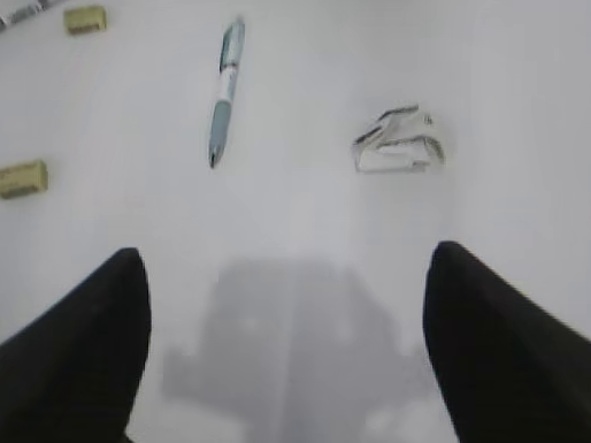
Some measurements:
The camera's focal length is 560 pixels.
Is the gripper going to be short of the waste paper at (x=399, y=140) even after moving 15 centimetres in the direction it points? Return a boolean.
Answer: True
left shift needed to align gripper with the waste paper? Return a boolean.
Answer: False
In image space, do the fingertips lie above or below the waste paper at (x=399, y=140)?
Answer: Below
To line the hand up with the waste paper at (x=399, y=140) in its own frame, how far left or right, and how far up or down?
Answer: Right by 8.0 centimetres; down by 6.9 centimetres
